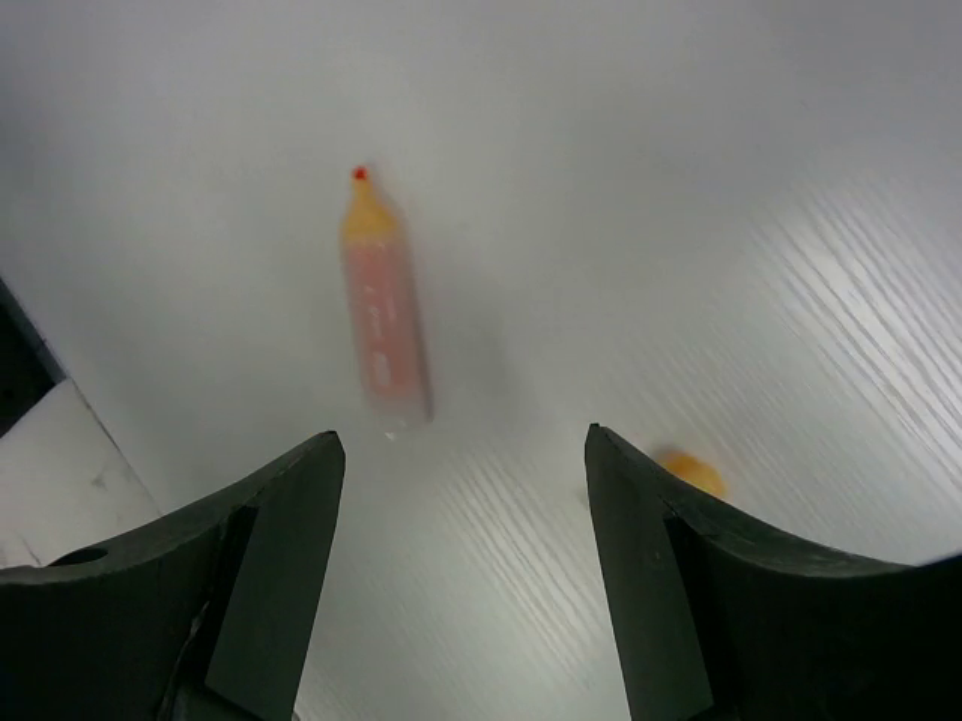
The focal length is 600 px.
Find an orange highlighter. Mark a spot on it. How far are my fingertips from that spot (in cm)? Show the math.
Where the fingertips would meet: at (462, 441), depth ≈ 14.9 cm
Orange highlighter: at (379, 277), depth ≈ 22.9 cm
Ahead = object depth − fingertip depth = 22.9 − 14.9 = 8.0 cm
Right of the fingertips ≈ -3.5 cm
Down from the fingertips ≈ -5.3 cm
Straight-line distance = √(ahead² + right² + down²) = √(8.0² + (-3.5)² + (-5.3)²) = 10.2 cm
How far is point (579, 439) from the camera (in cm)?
21.8
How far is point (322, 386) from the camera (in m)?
0.24
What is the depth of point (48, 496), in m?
0.28
